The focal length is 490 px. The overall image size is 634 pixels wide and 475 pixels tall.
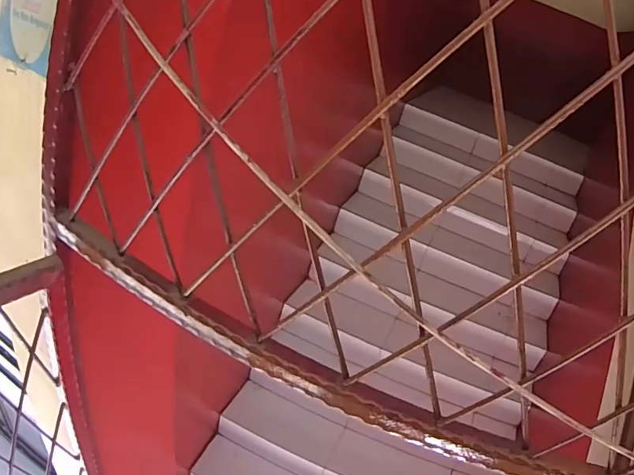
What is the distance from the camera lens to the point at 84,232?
69.8cm

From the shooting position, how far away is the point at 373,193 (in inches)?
121.06

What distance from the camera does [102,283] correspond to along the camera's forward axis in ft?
3.624

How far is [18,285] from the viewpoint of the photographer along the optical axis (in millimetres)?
621

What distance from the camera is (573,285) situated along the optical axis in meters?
2.651

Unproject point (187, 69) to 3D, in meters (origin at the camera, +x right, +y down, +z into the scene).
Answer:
(-0.156, -0.186, 0.523)

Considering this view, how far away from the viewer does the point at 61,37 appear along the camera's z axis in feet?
1.880

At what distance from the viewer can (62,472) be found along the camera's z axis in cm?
139.4

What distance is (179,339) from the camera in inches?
54.70

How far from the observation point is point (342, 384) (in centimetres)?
59.5
